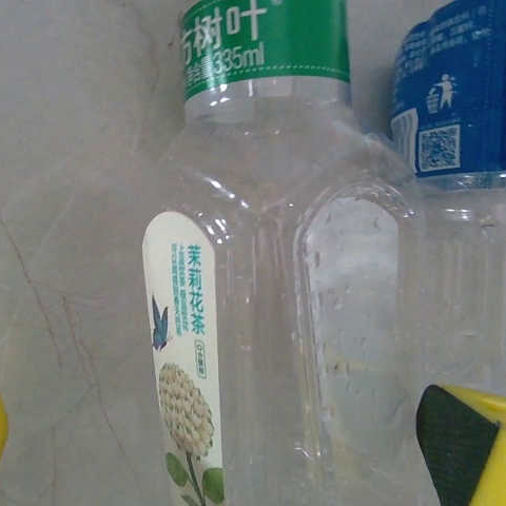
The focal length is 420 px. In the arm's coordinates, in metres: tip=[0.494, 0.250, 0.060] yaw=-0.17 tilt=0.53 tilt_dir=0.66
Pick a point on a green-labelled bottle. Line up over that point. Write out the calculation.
Green-labelled bottle: at (273, 295)
Going straight down, the gripper lands at: (211, 410)
Gap right in the picture: about 0.010 m
Gap up in the picture: about 0.027 m
Picture right, in the arm's axes = (cos(yaw), sin(yaw)) = (cos(-0.17), sin(-0.17)) = (0.986, -0.169)
Picture up, in the arm's axes = (-sin(yaw), cos(yaw)) = (0.169, 0.986)
Move = gap right * picture right + gap up * picture up = 0.010 * (0.986, -0.169) + 0.027 * (0.169, 0.986) = (0.014, 0.025) m
New position = tip + move = (0.494, 0.250) + (0.014, 0.025) = (0.508, 0.275) m
Length of the move = sqrt(0.014^2 + 0.025^2) = 0.029 m
Already lined up (within 0.02 m)? 0.029 >= 0.02, so no
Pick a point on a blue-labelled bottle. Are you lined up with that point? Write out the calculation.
Blue-labelled bottle: at (473, 158)
Going straight down, the gripper lands at: (211, 410)
Gap right in the picture: about 0.073 m
Gap up in the picture: about 0.058 m
Picture right, in the arm's axes = (cos(yaw), sin(yaw)) = (cos(-0.17), sin(-0.17)) = (0.986, -0.169)
Picture up, in the arm's axes = (-sin(yaw), cos(yaw)) = (0.169, 0.986)
Move = gap right * picture right + gap up * picture up = 0.073 * (0.986, -0.169) + 0.058 * (0.169, 0.986) = (0.082, 0.045) m
New position = tip + move = (0.494, 0.250) + (0.082, 0.045) = (0.576, 0.295) m
Length of the move = sqrt(0.082^2 + 0.045^2) = 0.094 m
Lined up (within 0.02 m)? 0.094 >= 0.02, so no
